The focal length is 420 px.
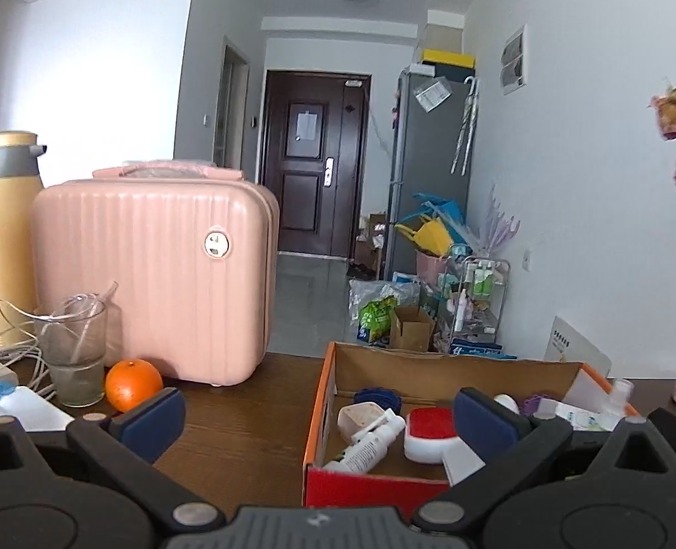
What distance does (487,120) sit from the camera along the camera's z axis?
2481 mm

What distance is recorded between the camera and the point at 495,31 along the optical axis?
224.4 cm

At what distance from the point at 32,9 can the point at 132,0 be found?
1.045m

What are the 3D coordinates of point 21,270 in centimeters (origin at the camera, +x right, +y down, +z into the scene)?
(-41.5, -0.9, 44.1)

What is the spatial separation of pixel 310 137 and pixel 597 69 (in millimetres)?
3654

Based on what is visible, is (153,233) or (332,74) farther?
(332,74)

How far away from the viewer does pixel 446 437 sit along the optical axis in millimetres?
316

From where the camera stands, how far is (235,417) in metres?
0.418

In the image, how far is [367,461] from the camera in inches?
13.00

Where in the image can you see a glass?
(71,352)

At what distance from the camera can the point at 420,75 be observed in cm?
271.4

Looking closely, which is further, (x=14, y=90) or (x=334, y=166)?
(x=334, y=166)

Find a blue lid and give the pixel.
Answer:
[375, 398]

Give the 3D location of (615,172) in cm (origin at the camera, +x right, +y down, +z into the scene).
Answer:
(86.7, -32.2, 108.0)

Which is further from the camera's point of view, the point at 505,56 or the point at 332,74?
the point at 332,74

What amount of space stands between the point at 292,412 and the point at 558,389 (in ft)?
1.088

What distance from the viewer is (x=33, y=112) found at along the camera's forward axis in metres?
2.388

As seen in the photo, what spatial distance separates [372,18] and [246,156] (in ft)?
6.431

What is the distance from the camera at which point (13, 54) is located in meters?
2.272

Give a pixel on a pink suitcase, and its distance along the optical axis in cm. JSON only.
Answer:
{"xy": [159, 273], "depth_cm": 42.3}

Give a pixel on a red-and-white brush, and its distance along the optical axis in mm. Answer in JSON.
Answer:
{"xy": [429, 428], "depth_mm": 347}

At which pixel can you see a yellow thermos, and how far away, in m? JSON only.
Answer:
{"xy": [4, 227], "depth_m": 0.422}

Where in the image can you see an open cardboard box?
(331,380)
